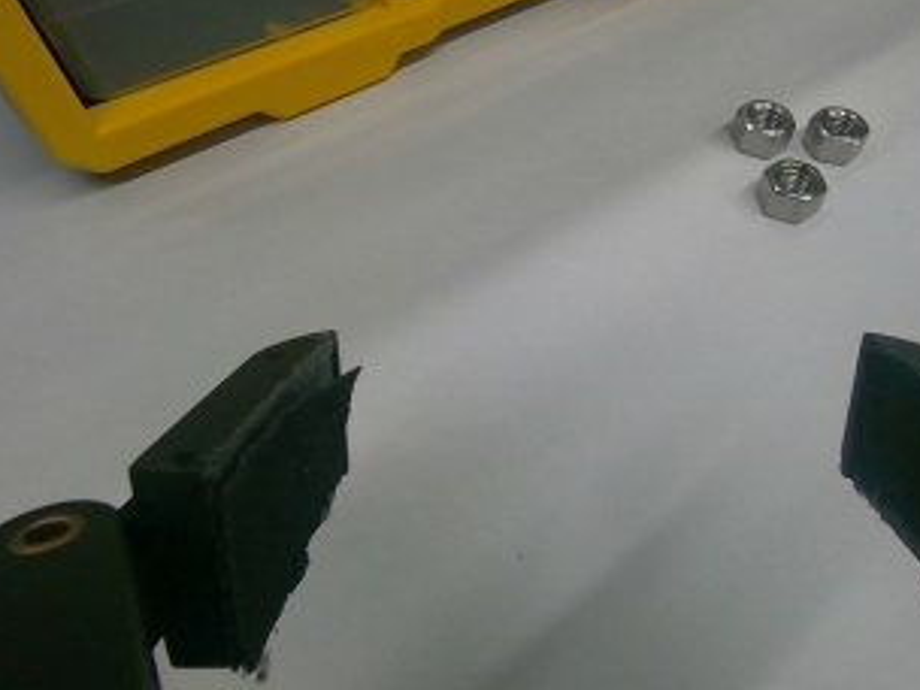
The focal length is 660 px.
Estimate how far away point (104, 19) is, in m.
0.221
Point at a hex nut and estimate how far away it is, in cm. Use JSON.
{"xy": [833, 137], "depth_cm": 25.8}
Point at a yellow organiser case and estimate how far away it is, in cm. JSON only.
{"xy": [134, 52], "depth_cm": 23.3}
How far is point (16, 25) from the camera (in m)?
0.197
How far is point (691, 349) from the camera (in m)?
0.209
